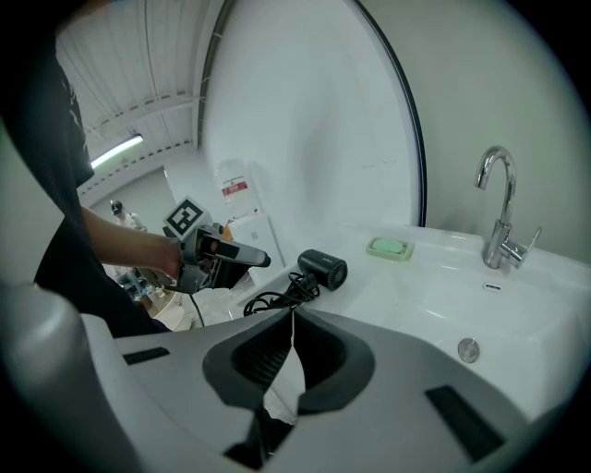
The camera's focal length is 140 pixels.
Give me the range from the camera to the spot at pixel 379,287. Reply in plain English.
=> It's roughly 282 millimeters from the lens.
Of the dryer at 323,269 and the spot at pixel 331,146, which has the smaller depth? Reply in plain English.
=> The nearer one is the dryer at 323,269.
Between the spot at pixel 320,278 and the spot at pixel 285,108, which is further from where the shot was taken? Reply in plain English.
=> The spot at pixel 285,108 is further away.
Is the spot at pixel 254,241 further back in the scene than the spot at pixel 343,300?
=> yes
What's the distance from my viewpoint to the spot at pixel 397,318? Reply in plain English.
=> About 209 millimeters.
